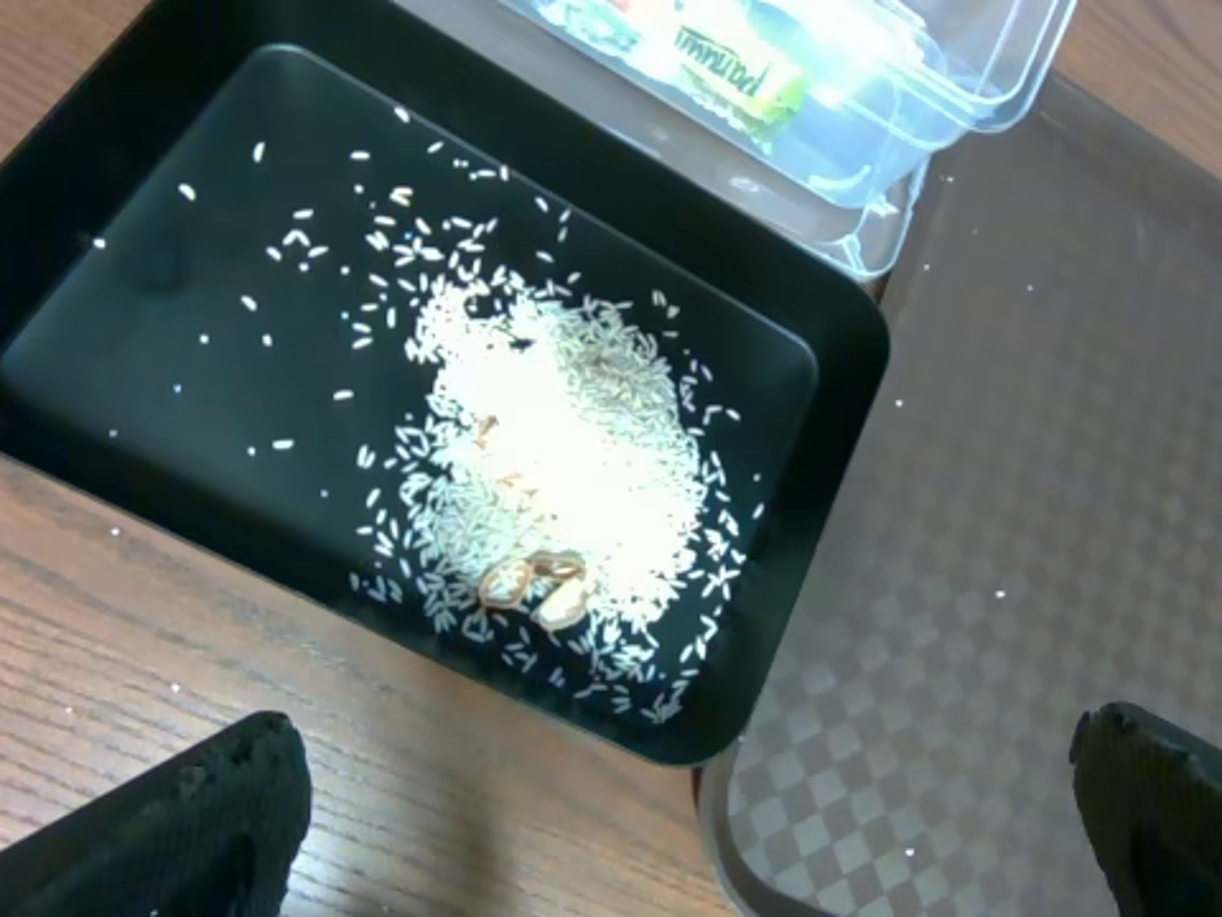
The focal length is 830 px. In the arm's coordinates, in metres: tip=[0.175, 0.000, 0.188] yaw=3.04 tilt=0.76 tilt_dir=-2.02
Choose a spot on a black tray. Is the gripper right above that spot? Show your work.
Black tray: at (131, 291)
Going straight down, the gripper lands at: (492, 696)
Gap right in the picture ≈ -0.128 m
Gap up in the picture ≈ 0.130 m
Picture right, in the arm's axes = (cos(yaw), sin(yaw)) = (cos(3.04), sin(3.04)) = (-0.995, 0.101)
Picture up, in the arm's axes = (-sin(yaw), cos(yaw)) = (-0.101, -0.995)
Move = gap right * picture right + gap up * picture up = -0.128 * (-0.995, 0.101) + 0.130 * (-0.101, -0.995) = (0.114, -0.142) m
Target = tip + move = (0.175, 0.000) + (0.114, -0.142) = (0.289, -0.142) m
Length of the move = sqrt(0.114^2 + (-0.142)^2) = 0.182 m
Lined up (within 0.02 m)? 0.182 >= 0.02, so no
